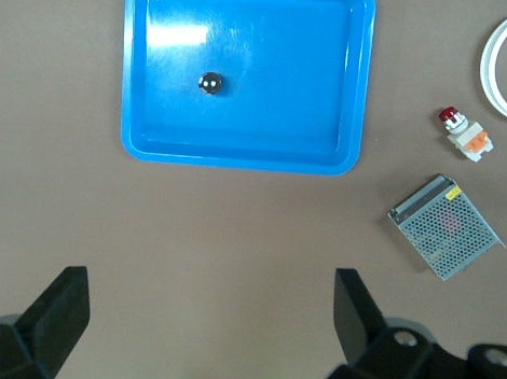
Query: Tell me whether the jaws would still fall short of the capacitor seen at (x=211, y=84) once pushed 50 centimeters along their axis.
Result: no
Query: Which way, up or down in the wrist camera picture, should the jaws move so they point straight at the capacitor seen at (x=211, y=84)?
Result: up
